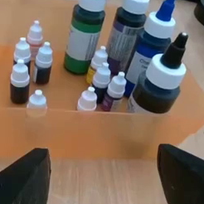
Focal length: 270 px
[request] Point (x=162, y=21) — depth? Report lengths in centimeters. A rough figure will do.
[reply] Close to 26 cm.
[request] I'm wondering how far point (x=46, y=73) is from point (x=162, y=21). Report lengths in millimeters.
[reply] The distance is about 126 mm.
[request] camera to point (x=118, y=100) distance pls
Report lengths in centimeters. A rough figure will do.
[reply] The camera is 28 cm from point (x=118, y=100).
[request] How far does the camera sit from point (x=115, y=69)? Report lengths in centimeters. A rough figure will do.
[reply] 32 cm.
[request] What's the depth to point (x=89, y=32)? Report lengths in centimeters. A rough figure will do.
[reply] About 29 cm.
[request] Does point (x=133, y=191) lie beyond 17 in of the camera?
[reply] nope
